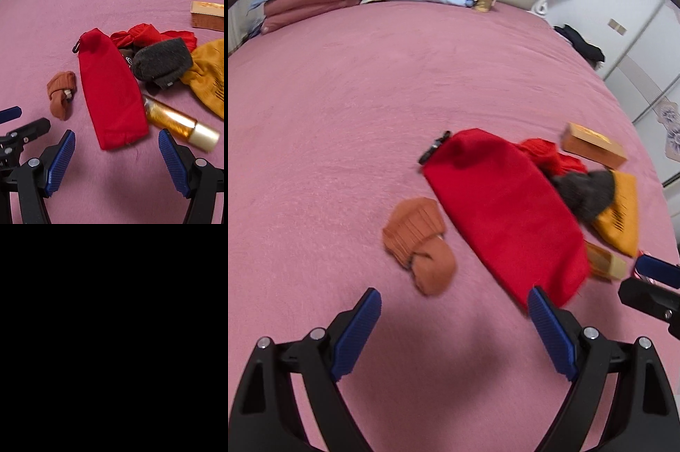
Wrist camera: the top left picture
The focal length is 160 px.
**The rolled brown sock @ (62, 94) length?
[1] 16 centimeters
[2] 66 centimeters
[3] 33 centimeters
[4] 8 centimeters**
4

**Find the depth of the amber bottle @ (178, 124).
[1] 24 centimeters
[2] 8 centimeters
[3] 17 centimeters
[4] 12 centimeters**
3

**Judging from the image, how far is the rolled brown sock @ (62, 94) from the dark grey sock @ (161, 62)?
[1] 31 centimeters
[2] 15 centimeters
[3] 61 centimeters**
2

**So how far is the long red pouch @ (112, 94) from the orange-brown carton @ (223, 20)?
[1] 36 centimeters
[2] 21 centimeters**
2

